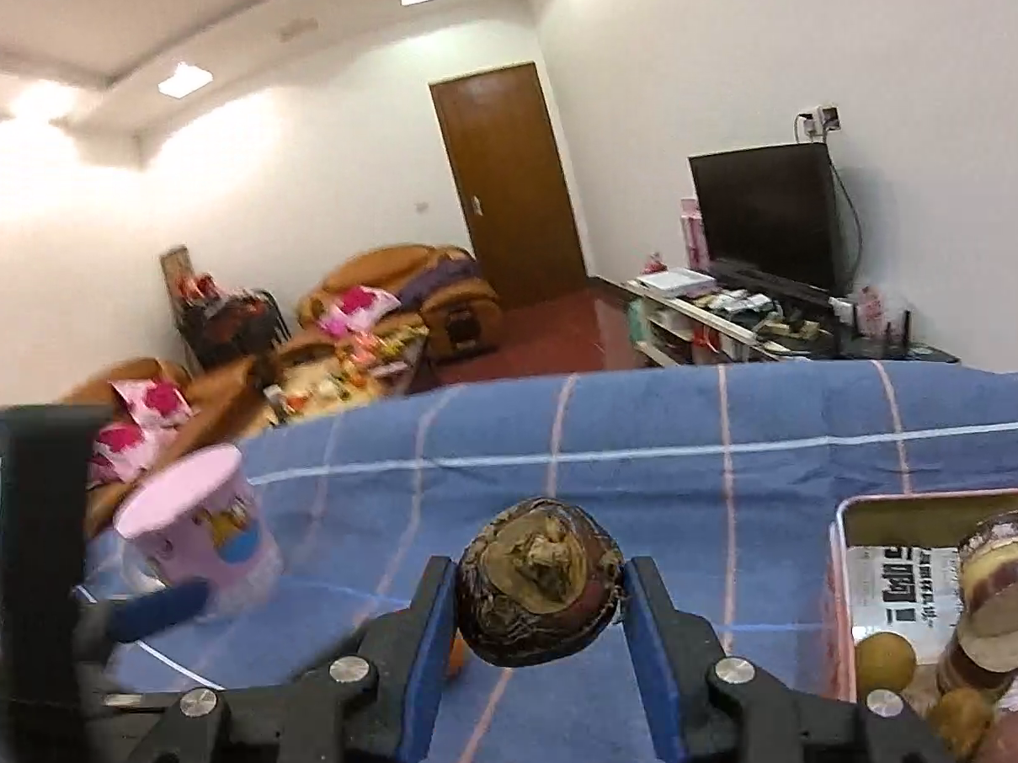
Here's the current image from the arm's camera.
The pink tin box located at [839, 574] lands on which side, left or right, if the image is flipped top-to-bottom?
right
To hide the part of the pink tin box located at [839, 574], which half of the photo should you cover, the right or left?
right
